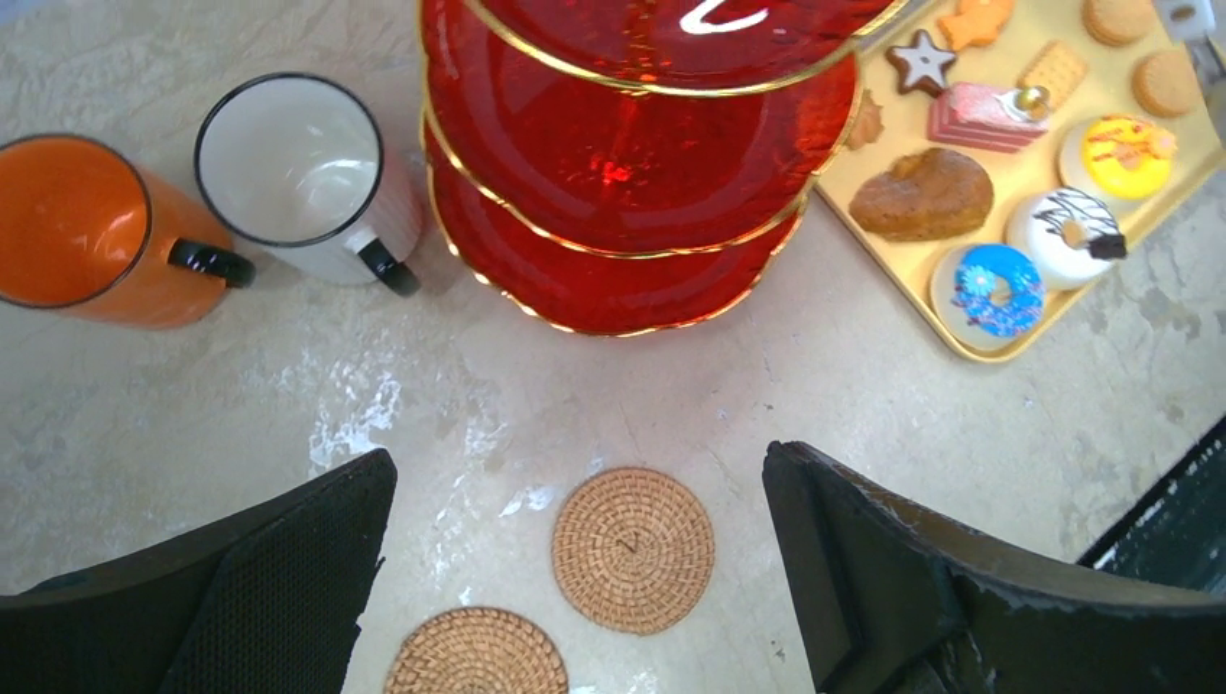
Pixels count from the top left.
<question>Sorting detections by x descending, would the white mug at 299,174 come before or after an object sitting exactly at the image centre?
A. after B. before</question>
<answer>A.</answer>
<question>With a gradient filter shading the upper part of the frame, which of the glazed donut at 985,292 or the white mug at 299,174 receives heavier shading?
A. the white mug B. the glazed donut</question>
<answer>A.</answer>
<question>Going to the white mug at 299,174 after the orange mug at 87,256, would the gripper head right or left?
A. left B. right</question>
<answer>B.</answer>
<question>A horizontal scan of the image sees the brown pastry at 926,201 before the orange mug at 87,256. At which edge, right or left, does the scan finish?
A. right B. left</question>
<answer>B.</answer>
